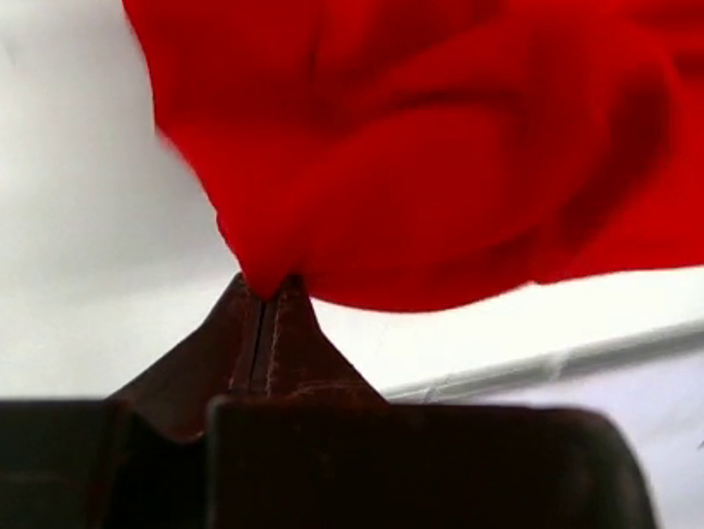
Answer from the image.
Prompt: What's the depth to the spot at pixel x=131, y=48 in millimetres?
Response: 175

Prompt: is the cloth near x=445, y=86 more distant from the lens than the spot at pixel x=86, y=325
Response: No.

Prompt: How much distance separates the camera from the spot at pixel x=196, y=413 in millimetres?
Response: 75

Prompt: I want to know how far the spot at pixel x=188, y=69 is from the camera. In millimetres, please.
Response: 182

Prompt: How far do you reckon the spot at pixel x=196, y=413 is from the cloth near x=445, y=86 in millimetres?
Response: 153

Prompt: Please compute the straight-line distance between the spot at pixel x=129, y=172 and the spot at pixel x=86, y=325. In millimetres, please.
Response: 73

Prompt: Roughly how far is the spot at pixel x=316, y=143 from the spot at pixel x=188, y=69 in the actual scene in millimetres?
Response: 45

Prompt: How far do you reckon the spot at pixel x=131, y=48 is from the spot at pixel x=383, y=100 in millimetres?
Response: 75

